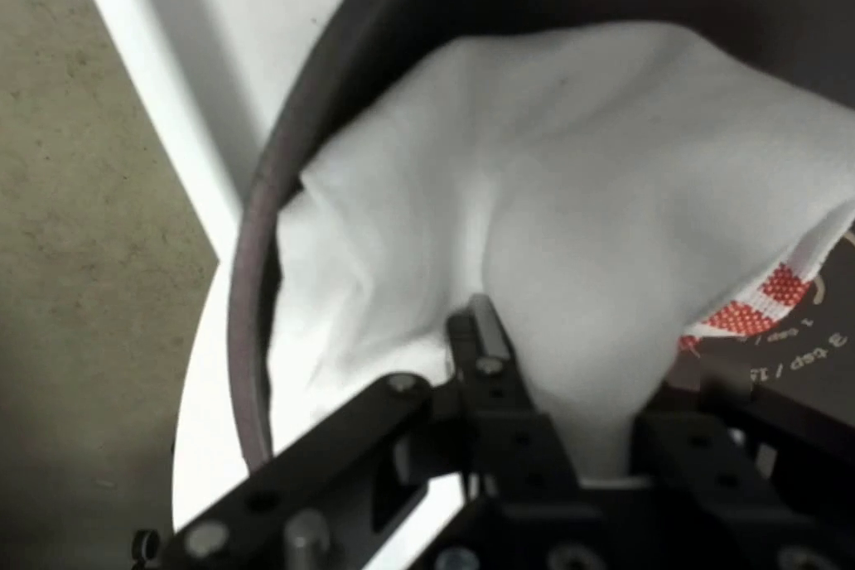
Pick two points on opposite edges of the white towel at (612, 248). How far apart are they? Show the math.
True span: about 14.0 cm
Endpoints: (279, 222), (819, 265)
Span in the image = sqrt((819 - 279)^2 + (265 - 222)^2) = 542 px
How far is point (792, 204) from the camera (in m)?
0.13
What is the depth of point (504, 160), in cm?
15.1
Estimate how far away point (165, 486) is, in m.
1.31
